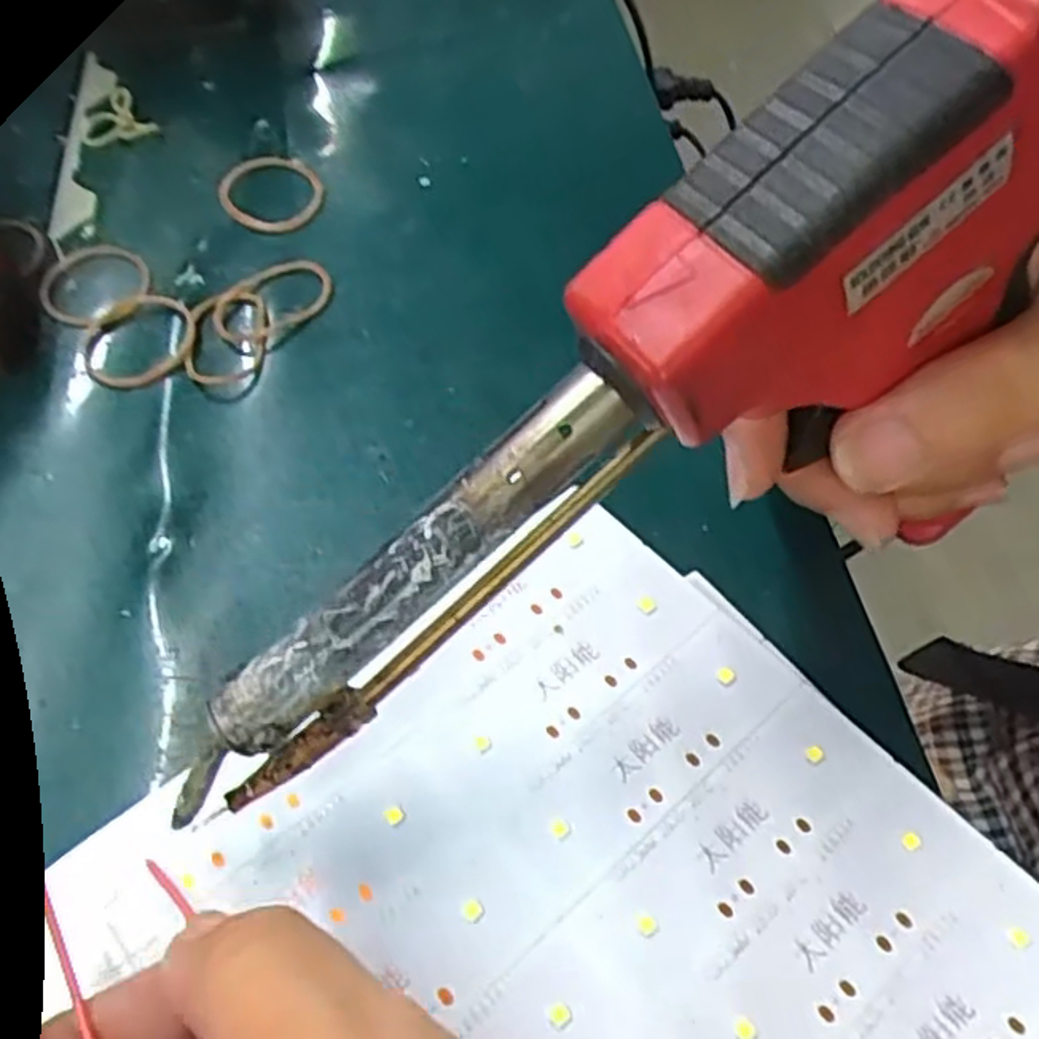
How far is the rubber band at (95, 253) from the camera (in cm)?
27.7
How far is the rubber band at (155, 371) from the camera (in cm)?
26.3
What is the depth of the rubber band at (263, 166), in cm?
30.2
